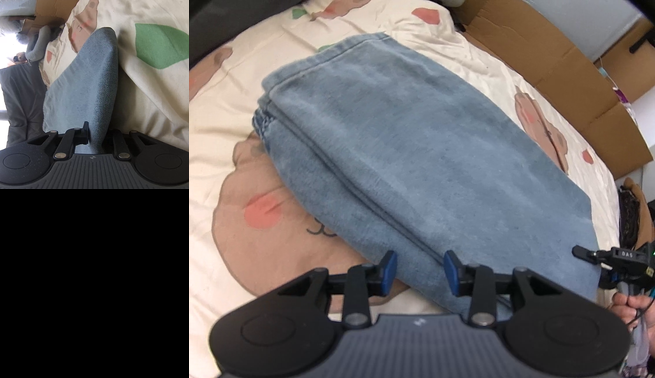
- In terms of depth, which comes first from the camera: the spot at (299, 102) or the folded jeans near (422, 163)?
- The spot at (299, 102) sits closer.
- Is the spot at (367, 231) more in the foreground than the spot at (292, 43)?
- yes
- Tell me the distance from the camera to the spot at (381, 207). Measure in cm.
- 15.8 cm from the camera.
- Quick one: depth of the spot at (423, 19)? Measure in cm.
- I'd say 33.1 cm.
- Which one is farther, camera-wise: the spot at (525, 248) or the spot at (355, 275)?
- The spot at (525, 248).
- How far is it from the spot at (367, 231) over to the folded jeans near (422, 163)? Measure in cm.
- Close to 8.5 cm.
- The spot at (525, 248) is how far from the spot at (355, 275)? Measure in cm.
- It comes to 19.8 cm.
